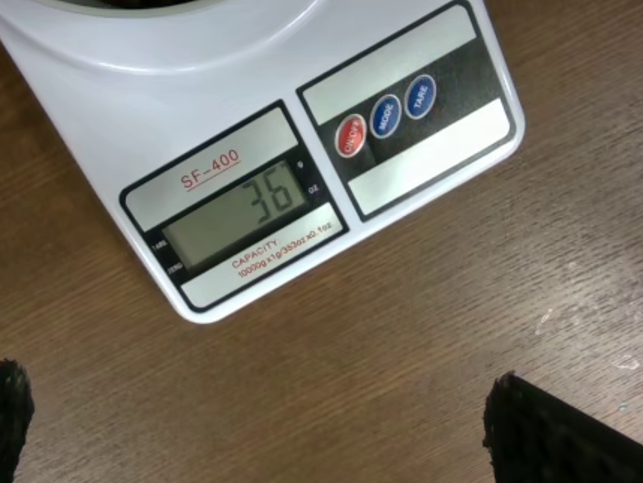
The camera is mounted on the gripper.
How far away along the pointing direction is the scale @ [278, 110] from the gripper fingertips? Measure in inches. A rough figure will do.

4

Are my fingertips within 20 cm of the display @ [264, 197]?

yes

